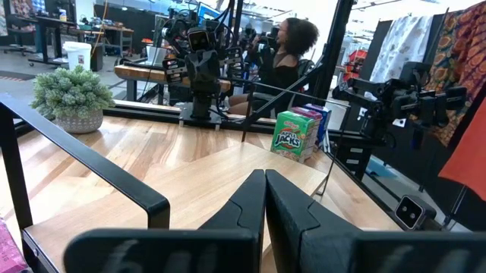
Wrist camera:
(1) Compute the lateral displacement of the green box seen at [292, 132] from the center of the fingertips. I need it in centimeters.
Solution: 9.5 cm right
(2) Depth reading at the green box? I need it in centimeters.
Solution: 54.4 cm
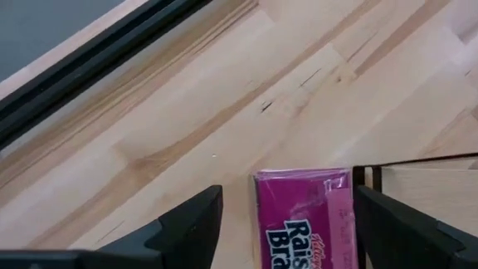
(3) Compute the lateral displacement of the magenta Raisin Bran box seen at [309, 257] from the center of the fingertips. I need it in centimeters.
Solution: 0.8 cm right
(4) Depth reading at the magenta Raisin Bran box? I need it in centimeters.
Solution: 11.3 cm
